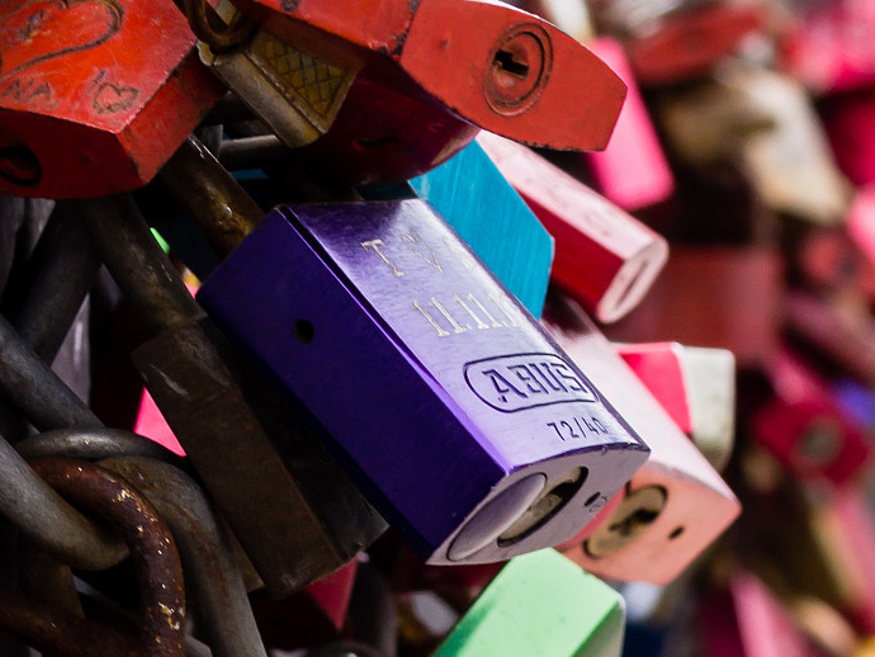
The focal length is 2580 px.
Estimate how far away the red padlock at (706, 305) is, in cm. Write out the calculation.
Edges: (612, 330), (778, 329)
Actual span ≈ 6.8 cm
Span in pixels = √((778 - 612)² + (330 - 329)²) = 166 px
Depth = focal length · actual span / span in pixels = 2580 · 6.8 / 166 = 105.7 cm
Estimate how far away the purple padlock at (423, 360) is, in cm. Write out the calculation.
Edges: (274, 209), (566, 540)
Actual span ≈ 7.6 cm
Span in pixels = √((566 - 274)² + (540 - 209)²) = 441 px
Depth = focal length · actual span / span in pixels = 2580 · 7.6 / 441 = 44.5 cm
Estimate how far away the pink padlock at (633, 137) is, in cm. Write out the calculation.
Edges: (591, 41), (655, 205)
Actual span ≈ 5.8 cm
Span in pixels = √((655 - 591)² + (205 - 41)²) = 176 px
Depth = focal length · actual span / span in pixels = 2580 · 5.8 / 176 = 85.0 cm
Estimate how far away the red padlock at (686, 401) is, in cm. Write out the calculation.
Edges: (619, 343), (724, 467)
Actual span ≈ 4.4 cm
Span in pixels = √((724 - 619)² + (467 - 343)²) = 162 px
Depth = focal length · actual span / span in pixels = 2580 · 4.4 / 162 = 70.1 cm
